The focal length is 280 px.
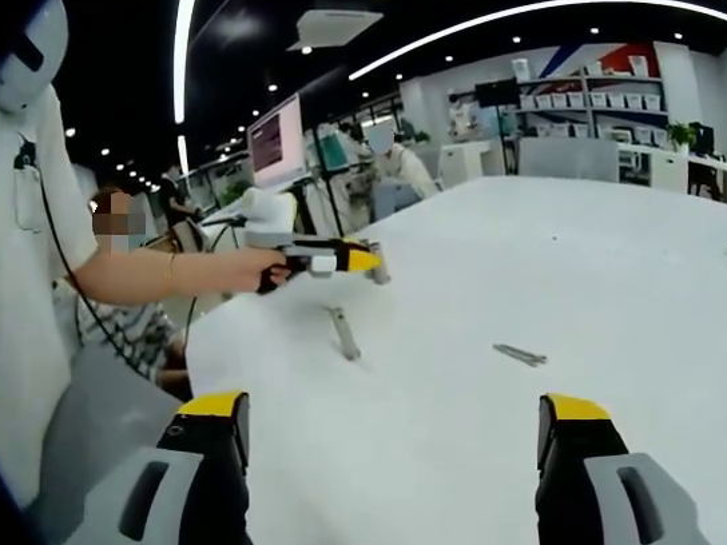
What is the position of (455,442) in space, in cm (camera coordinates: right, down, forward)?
(6.8, 13.2, 18.1)

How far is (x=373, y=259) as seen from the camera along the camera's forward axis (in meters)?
0.400

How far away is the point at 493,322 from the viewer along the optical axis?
293 millimetres

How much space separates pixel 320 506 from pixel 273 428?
102mm

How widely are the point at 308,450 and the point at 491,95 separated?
13.644ft

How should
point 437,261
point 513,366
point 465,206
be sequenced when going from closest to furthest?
point 513,366
point 437,261
point 465,206

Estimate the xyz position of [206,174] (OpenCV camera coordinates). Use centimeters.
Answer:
(-311.6, -191.2, 470.0)

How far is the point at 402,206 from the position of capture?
2253 millimetres

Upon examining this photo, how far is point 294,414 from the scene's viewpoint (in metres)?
0.250

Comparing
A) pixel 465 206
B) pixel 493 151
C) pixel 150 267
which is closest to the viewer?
pixel 150 267

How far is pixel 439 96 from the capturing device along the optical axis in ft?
15.906

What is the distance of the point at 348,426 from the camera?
224 mm

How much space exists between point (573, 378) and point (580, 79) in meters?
5.486

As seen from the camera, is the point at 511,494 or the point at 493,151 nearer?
the point at 511,494

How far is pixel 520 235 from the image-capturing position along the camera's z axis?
47.5cm

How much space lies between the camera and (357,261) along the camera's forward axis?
0.386 m

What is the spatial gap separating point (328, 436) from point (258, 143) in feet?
3.033

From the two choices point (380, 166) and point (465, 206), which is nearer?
point (465, 206)

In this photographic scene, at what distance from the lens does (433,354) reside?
0.278m

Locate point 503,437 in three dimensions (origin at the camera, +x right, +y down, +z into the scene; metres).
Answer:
(0.104, 0.127, 0.169)

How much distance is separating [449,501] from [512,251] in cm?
39.9

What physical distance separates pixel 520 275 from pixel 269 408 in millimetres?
367

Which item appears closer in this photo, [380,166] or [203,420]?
[203,420]
